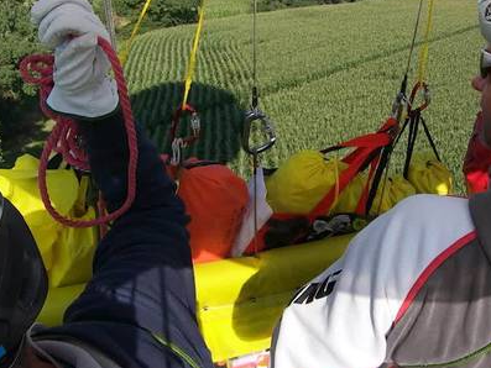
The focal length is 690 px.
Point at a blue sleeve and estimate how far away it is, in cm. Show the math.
Pixel: (137, 240)
Edge pixels: (114, 112), (152, 331)
Size in pixels = √((152 - 114)² + (331 - 112)²) = 222 px
Actual size ≈ 26.4 cm
Distance = focal length · actual size / size in pixels = 690 · 26.4 / 222 = 82.1 cm
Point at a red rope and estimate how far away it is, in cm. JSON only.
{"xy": [67, 126], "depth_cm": 91.3}
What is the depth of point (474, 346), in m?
0.671
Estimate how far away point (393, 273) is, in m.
0.670
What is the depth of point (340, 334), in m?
0.681
